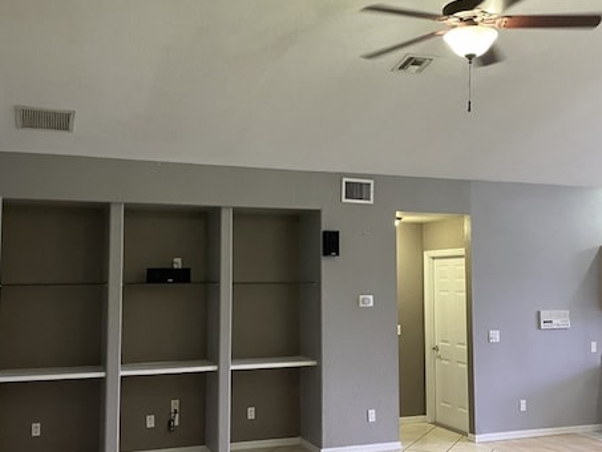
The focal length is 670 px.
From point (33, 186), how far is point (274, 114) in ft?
6.78

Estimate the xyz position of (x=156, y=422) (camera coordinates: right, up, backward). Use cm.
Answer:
(-136, -184, -628)

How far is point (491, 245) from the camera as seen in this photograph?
697 cm

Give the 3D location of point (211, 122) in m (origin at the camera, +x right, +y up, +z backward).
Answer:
(-0.70, 0.81, -5.26)

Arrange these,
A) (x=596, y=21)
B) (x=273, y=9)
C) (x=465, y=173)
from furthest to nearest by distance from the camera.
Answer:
(x=465, y=173)
(x=273, y=9)
(x=596, y=21)

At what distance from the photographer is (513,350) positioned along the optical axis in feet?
22.9

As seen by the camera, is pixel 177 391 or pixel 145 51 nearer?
pixel 145 51

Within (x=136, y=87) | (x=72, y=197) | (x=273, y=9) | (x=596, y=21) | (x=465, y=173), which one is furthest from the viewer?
(x=465, y=173)

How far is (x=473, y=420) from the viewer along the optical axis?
677cm

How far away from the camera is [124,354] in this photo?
6.23 m

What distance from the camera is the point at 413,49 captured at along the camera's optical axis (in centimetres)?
438

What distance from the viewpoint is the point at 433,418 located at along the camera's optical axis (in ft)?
25.5

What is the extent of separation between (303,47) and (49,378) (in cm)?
335

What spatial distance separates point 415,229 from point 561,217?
165cm

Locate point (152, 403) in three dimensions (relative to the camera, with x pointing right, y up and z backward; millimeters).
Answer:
(-1395, -1662, -6278)

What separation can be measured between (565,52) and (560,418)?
4266mm

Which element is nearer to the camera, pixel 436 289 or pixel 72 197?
pixel 72 197

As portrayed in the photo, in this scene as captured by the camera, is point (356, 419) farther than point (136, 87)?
Yes

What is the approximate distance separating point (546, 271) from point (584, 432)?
177cm

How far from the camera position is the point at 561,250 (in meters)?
7.29

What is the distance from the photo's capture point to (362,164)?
6.29 m

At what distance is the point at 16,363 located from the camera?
5898mm

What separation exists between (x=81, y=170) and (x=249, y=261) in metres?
1.89
